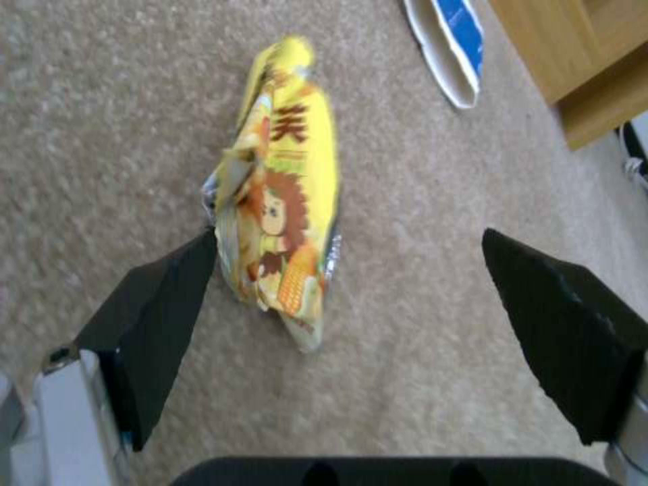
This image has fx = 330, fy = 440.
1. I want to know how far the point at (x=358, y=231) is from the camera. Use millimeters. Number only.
213
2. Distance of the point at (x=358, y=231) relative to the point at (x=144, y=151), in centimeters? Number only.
12.5
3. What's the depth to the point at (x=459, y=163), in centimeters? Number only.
33.3
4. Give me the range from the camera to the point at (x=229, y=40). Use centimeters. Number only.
18.8
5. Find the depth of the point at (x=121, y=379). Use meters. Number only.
0.070
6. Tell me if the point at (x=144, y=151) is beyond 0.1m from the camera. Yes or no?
Yes.
